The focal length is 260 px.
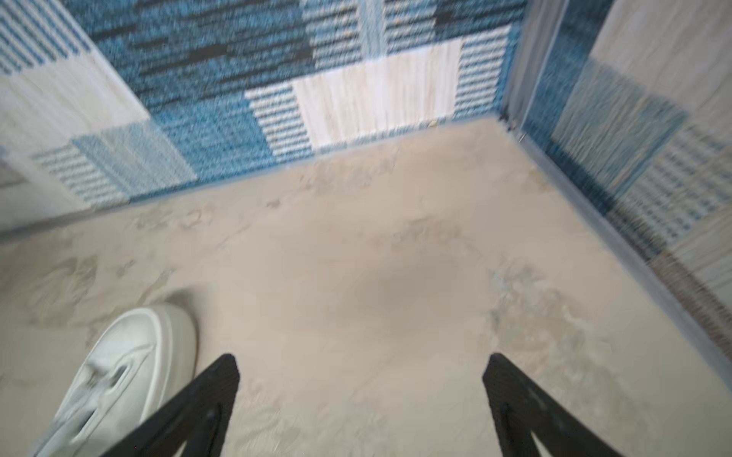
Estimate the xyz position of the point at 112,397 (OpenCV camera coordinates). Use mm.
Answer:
(-204, 131, 210)

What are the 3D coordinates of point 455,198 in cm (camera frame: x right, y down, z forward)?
(12.4, -3.3, 34.0)

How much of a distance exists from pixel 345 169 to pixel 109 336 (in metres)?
0.322

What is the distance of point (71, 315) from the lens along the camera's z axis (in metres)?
0.325

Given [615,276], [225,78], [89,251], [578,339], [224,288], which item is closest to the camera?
[578,339]

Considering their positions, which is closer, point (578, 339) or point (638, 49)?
point (578, 339)

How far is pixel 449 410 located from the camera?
21.6cm

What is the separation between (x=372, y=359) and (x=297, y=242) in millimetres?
163

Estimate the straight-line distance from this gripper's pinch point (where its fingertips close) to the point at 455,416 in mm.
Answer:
173

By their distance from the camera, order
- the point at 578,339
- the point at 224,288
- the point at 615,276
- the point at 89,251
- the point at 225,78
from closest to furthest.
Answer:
1. the point at 578,339
2. the point at 615,276
3. the point at 224,288
4. the point at 225,78
5. the point at 89,251

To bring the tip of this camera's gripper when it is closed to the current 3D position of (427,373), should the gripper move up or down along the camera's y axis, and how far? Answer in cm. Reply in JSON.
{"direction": "down", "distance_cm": 7.6}

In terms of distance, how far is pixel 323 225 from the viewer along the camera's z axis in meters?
0.346

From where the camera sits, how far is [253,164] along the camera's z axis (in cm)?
46.1

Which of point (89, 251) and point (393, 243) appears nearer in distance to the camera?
point (393, 243)

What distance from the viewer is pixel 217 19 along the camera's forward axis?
12.37 inches

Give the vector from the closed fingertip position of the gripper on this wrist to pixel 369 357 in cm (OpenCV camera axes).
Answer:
(0.8, 6.8, 15.4)

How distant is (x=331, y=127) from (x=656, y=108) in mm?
391

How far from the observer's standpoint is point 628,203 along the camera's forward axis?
301 mm

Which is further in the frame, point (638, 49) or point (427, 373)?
point (638, 49)

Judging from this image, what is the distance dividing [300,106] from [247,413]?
1.234ft

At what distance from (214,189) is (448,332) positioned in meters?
0.399

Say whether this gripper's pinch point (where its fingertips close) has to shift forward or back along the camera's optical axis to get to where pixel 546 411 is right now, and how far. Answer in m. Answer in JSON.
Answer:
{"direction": "back", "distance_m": 0.027}

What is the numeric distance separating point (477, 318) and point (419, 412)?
0.097m

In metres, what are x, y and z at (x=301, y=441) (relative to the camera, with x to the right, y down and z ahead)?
(-0.051, 0.172, 0.219)

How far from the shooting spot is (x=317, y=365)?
250mm

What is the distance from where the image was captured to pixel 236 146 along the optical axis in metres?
0.431

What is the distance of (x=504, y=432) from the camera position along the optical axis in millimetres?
83
